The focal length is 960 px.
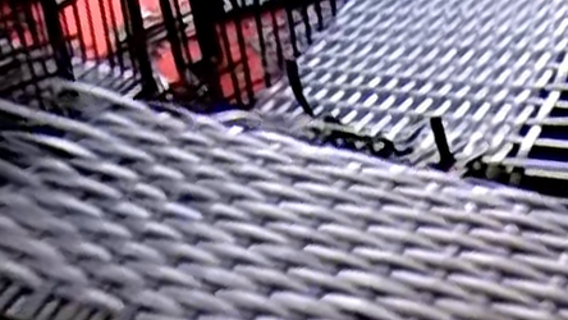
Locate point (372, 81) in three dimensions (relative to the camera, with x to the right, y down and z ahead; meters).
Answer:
(0.079, -0.070, 0.853)

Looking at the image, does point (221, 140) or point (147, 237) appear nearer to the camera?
point (147, 237)

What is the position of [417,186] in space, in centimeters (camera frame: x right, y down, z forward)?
(7.7, 1.5, 54.7)

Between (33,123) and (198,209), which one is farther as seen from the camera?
(33,123)

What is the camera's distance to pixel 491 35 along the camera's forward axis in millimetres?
860

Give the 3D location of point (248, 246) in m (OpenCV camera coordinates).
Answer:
(-0.019, 0.047, 0.535)

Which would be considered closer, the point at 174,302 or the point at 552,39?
the point at 174,302

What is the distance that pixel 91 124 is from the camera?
645mm

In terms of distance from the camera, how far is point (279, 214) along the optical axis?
55.0cm

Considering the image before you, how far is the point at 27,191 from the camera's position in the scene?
1.964 ft

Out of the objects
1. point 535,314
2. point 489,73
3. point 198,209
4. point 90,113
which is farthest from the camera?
point 489,73

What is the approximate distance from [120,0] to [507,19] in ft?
3.013

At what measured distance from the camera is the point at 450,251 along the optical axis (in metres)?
0.503

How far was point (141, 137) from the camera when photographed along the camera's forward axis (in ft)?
2.072

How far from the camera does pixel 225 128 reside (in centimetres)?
63.0

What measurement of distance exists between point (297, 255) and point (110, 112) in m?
0.197

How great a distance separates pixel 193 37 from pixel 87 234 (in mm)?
1130

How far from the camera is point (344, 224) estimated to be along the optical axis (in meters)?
0.534

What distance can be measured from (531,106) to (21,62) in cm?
60.6

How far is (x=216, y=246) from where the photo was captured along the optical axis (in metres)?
0.539

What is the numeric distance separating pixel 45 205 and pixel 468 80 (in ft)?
1.256

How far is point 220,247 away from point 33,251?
10.5 cm

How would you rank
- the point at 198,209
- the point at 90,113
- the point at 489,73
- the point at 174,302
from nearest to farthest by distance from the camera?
the point at 174,302
the point at 198,209
the point at 90,113
the point at 489,73
